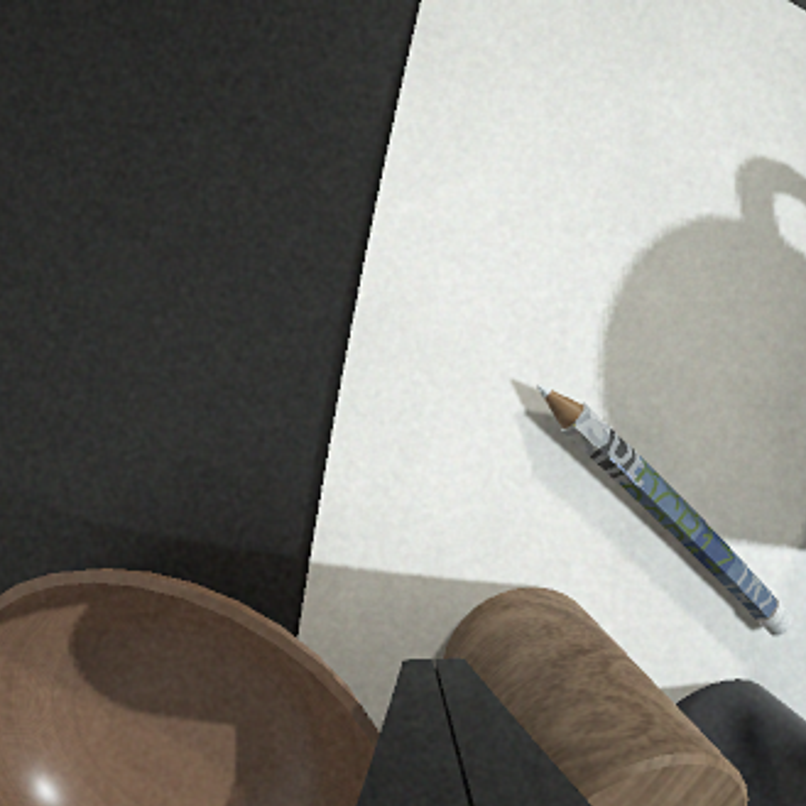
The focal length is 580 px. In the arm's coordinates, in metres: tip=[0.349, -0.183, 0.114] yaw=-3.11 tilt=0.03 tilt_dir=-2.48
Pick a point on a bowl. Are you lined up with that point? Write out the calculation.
Bowl: at (155, 733)
Where the gripper would land: (416, 597)
Gap right in the image ~ -0.082 m
Gap up in the image ~ -0.047 m
Image right, in the arm's axes = (cos(yaw), sin(yaw)) = (cos(-3.11), sin(-3.11)) = (-1.000, -0.032)
Image up, in the arm's axes = (-sin(yaw), cos(yaw)) = (0.032, -1.000)
Move = gap right * image right + gap up * image up = -0.082 * (-1.000, -0.032) + (-0.047) * (0.032, -1.000) = (0.080, 0.050) m
Goal = tip + move = (0.349, -0.183) + (0.080, 0.050) = (0.429, -0.133) m
Distance to move = sqrt(0.080**2 + 0.050**2) = 0.094 m
Lined up (within 0.02 m)? 0.094 >= 0.02, so no
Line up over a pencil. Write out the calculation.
Pencil: at (667, 508)
Where the gripper would land: (416, 597)
Gap right in the image ~ 0.070 m
Gap up in the image ~ 0.025 m
Image right, in the arm's axes = (cos(yaw), sin(yaw)) = (cos(-3.11), sin(-3.11)) = (-1.000, -0.032)
Image up, in the arm's axes = (-sin(yaw), cos(yaw)) = (0.032, -1.000)
Move = gap right * image right + gap up * image up = 0.070 * (-1.000, -0.032) + 0.025 * (0.032, -1.000) = (-0.069, -0.027) m
Goal = tip + move = (0.349, -0.183) + (-0.069, -0.027) = (0.280, -0.210) m
Distance to move = sqrt((-0.069)**2 + (-0.027)**2) = 0.074 m
Already lined up (within 0.02 m)? 0.074 >= 0.02, so no
